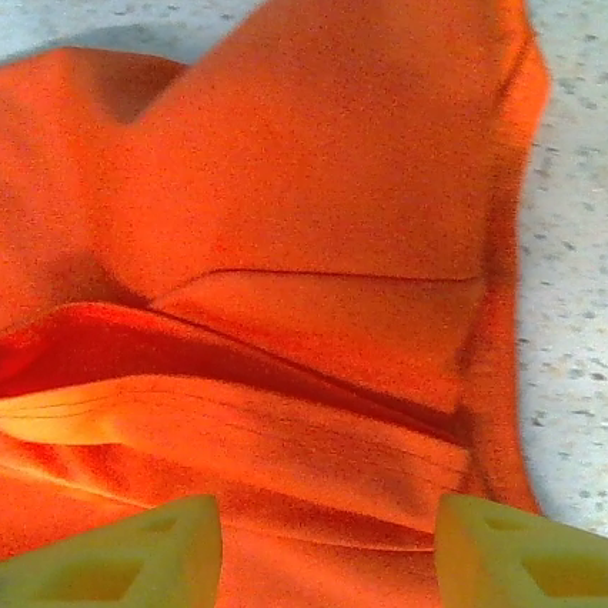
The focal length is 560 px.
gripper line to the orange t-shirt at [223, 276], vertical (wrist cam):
1.0 cm up
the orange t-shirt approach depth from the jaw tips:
8.4 cm
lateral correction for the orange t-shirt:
left
